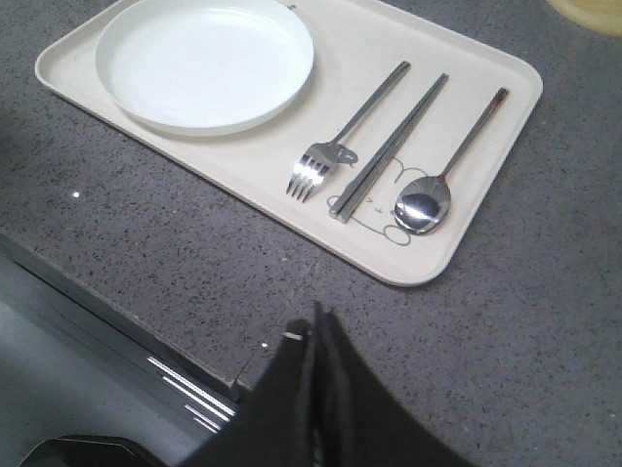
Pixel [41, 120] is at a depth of 38.7 cm.
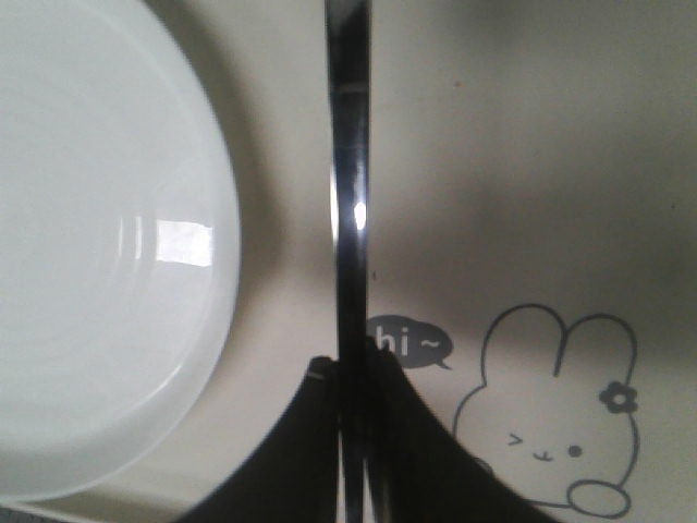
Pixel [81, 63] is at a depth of 17.4 cm.
